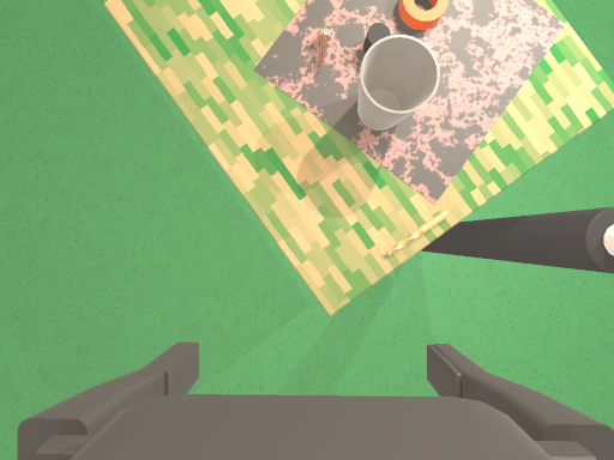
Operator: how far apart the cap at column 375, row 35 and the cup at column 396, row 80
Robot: 64 millimetres
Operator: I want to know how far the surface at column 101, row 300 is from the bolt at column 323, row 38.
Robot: 1337 millimetres
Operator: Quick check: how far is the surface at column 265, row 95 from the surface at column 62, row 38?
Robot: 1427 millimetres
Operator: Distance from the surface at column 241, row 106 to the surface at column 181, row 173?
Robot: 981 millimetres
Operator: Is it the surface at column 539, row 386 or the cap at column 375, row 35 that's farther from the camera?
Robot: the surface at column 539, row 386
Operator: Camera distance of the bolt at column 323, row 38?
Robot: 441 millimetres
